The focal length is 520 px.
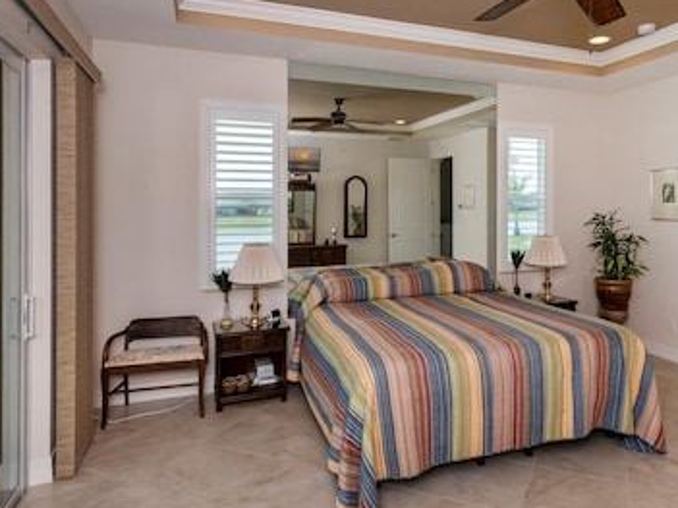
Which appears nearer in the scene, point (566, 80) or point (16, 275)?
point (16, 275)

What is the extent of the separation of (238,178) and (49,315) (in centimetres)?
163

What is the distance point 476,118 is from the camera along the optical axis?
187 inches

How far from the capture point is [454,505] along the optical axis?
2.46 metres

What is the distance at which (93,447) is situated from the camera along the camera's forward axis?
3.29 meters

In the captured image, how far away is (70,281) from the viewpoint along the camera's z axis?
289 centimetres

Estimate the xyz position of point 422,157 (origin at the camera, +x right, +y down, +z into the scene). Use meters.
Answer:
(0.84, -0.96, 5.03)

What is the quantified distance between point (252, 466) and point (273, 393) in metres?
0.92

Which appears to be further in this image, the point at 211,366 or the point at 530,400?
the point at 211,366

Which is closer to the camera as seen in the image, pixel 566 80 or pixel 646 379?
pixel 646 379

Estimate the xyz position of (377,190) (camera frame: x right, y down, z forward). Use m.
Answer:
(0.39, -0.62, 4.91)

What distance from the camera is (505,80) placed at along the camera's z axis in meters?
4.45

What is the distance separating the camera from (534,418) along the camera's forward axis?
2.63 m

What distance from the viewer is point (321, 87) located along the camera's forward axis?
14.3 feet

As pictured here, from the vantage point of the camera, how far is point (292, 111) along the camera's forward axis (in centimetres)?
461

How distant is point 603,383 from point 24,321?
2954mm

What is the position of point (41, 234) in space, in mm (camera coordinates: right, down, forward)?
(-1447, -110, 2809)

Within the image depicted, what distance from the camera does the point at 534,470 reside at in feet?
8.89

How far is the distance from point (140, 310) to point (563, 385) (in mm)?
2888

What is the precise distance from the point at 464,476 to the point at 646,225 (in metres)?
3.23

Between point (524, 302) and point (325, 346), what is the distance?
5.06 ft
